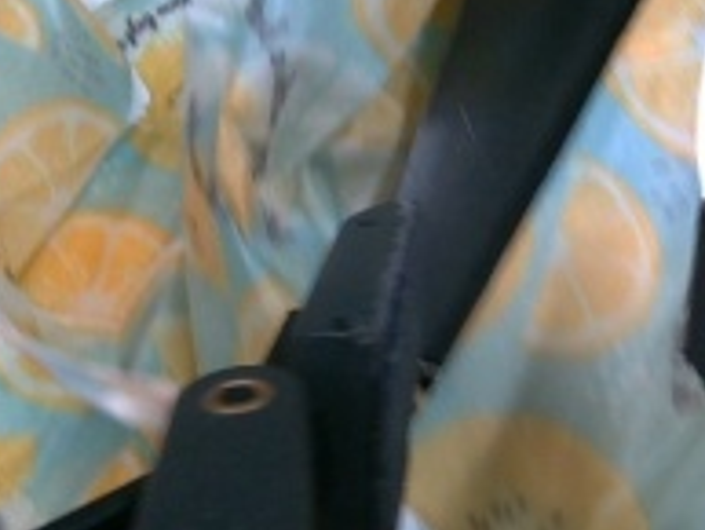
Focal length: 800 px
Give the depth of pixel [96, 78] relative to the camera. approximately 216 mm
Give the depth of pixel [319, 297] relative to the camera. approximately 82 mm
Give the depth of pixel [169, 104] relative to the camera. approximately 222 mm
Give the depth of pixel [45, 433] relative to the camera. approximately 197 mm
Give the depth of pixel [217, 232] relative to the camera. approximately 180 mm
Give the depth of pixel [286, 403] relative to the camera. approximately 69 mm
If you measured straight from pixel [217, 232] to pixel [286, 403] with a ruler, what would you get? approximately 115 mm
